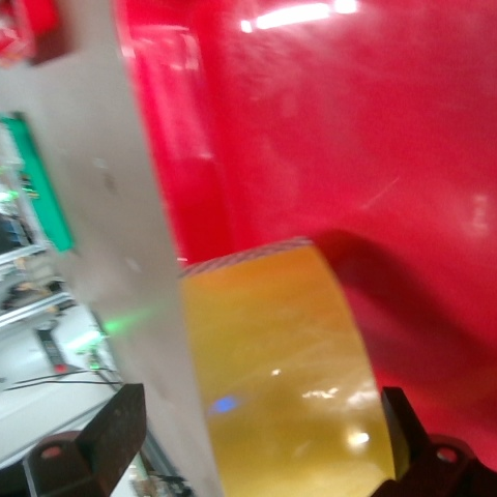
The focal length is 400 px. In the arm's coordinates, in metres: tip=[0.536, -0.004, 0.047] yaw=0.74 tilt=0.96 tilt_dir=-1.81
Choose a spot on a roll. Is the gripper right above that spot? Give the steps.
Roll: at (280, 362)
Going straight down, the gripper lands at: (350, 336)
Offset right in the image ≈ 0.019 m, after correcting for the viewing angle (in raw pixels, the point is left of the landing spot)
Offset up in the image ≈ 0.045 m, after correcting for the viewing angle (in raw pixels, the point is below the landing spot)
Image right, in the arm's axes = (cos(yaw), sin(yaw)) = (cos(0.74), sin(0.74)) = (0.738, 0.674)
Image up, in the arm's axes = (-sin(yaw), cos(yaw)) = (-0.674, 0.738)
Move = offset right · image right + offset up · image up = 0.019 · (0.738, 0.674) + 0.045 · (-0.674, 0.738) = (-0.016, 0.046) m
Goal = tip + move = (0.536, -0.004) + (-0.016, 0.046) = (0.520, 0.042) m
Length of the move = √((-0.016)² + 0.046²) = 0.049 m
Lined up (within 0.02 m)? 0.049 ≥ 0.02, so no
